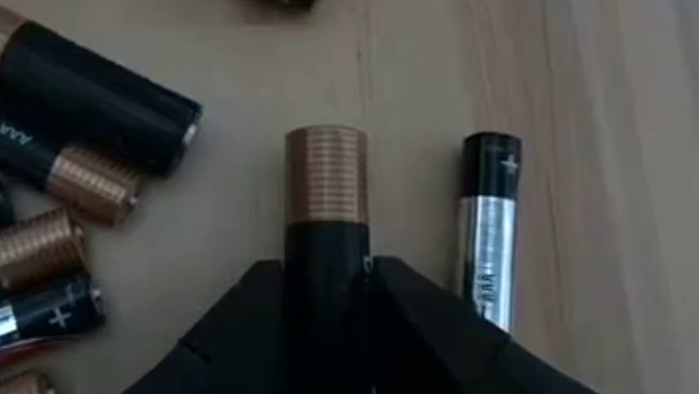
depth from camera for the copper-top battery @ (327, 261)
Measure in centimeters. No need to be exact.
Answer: approx. 10 centimeters
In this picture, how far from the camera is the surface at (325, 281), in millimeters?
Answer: approx. 101 millimeters
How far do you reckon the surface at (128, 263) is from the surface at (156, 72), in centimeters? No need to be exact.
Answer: approx. 3 centimeters
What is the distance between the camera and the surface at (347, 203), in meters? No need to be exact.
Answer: approx. 0.10 meters
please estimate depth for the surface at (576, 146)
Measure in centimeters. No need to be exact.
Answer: approx. 13 centimeters
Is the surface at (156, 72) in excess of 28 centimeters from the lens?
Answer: no
